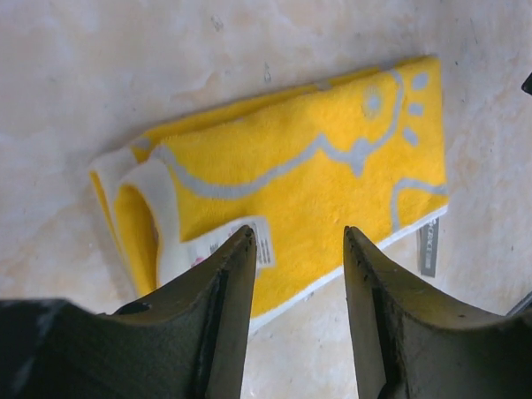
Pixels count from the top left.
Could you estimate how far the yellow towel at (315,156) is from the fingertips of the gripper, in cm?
8.1 centimetres
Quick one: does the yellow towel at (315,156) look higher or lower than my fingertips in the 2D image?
higher
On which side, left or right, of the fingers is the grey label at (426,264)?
right
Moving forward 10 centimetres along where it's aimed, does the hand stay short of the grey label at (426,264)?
no
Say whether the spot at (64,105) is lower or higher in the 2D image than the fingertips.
higher
